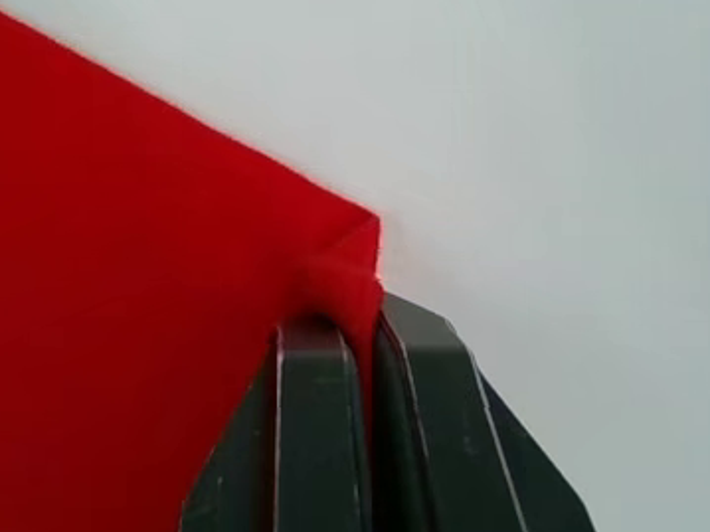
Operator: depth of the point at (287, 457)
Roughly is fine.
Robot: The estimated depth of the point at (287, 457) from the camera is 6 cm.
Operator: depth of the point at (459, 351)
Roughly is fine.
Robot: The estimated depth of the point at (459, 351) from the camera is 7 cm.
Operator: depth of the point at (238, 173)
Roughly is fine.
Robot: The estimated depth of the point at (238, 173) from the camera is 11 cm.
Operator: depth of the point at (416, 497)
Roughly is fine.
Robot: The estimated depth of the point at (416, 497) from the camera is 6 cm.
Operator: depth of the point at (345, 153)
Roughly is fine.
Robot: The estimated depth of the point at (345, 153) from the camera is 11 cm.
